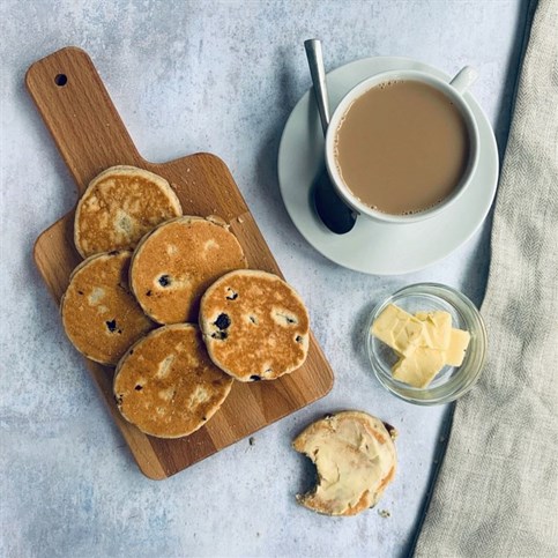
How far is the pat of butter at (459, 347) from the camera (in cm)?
40.0
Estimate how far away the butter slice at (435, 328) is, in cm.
39.8
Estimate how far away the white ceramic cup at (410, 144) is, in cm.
35.0
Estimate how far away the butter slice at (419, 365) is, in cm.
40.0
